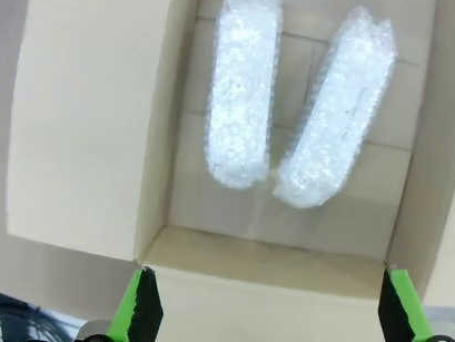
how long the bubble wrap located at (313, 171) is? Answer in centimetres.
16.8 centimetres
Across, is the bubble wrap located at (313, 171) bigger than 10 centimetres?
no
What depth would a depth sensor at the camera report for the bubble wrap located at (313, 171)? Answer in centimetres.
32.6 centimetres
